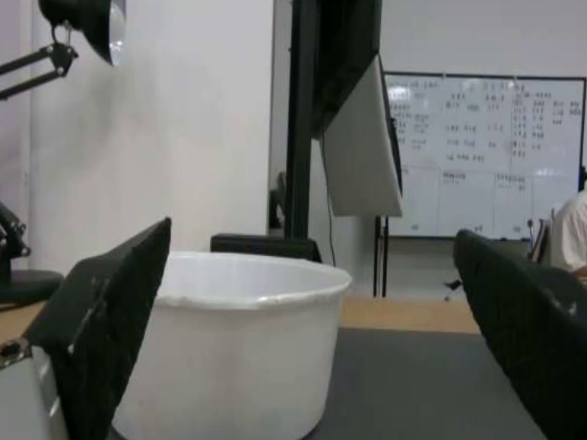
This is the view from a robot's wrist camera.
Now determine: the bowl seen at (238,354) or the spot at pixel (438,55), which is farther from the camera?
That's the spot at pixel (438,55).

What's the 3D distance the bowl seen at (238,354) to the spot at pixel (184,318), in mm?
Approximately 39 millimetres.

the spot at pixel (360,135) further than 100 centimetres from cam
Yes

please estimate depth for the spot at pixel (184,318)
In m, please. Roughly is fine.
I'd estimate 0.23 metres.

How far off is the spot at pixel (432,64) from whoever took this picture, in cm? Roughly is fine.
295 centimetres, roughly.

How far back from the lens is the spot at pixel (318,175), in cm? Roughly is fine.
About 297 centimetres.

